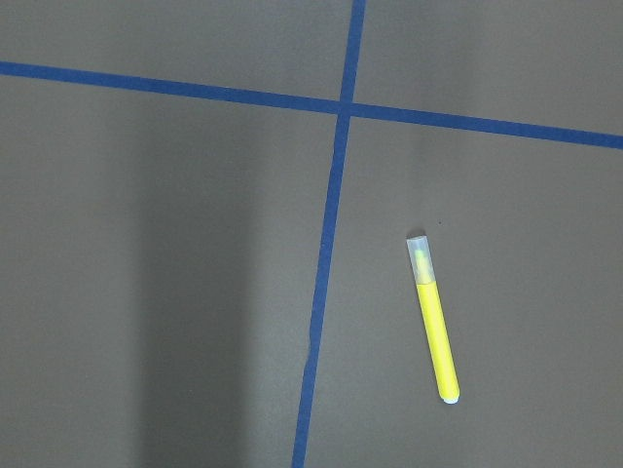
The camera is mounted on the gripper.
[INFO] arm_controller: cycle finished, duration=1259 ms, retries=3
(1) I'd like the distance from the camera to the spot at 521,74.
Solution: 33.2 cm
(2) Along the viewing direction, how far away is the yellow pen seen at 433,319?
Solution: 33.9 cm
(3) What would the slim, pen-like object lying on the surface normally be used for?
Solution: It looks like a pen or marker, which is normally used for writing or marking.
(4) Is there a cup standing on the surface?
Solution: No, there is no cup on the surface.
(5) How far is the spot at 416,372 from me, looking through this camera?
Solution: 34.9 cm
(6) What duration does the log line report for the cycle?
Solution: 1259 ms
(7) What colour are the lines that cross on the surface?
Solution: The crossing lines are blue.
